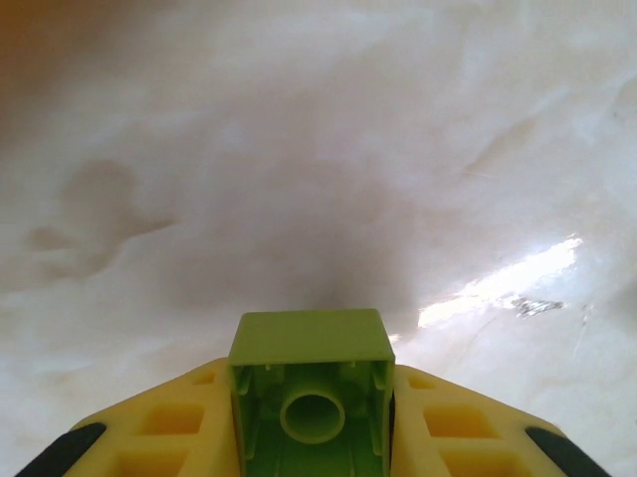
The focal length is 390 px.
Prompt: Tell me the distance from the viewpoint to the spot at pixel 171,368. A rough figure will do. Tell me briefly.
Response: The camera is separated from the spot at pixel 171,368 by 0.12 metres.

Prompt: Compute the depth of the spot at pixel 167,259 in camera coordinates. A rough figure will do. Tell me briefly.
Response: The estimated depth of the spot at pixel 167,259 from the camera is 0.11 metres.

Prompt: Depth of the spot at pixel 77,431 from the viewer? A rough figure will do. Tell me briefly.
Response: The z-distance from the camera to the spot at pixel 77,431 is 0.06 metres.

